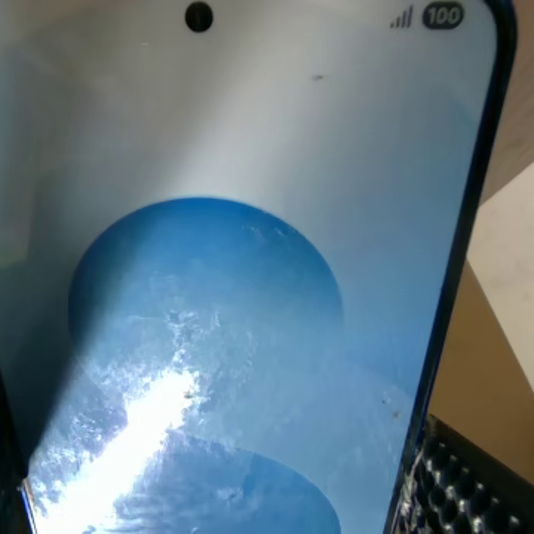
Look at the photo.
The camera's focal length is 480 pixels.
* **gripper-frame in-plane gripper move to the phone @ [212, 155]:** Right 0.1 cm, up 5.7 cm
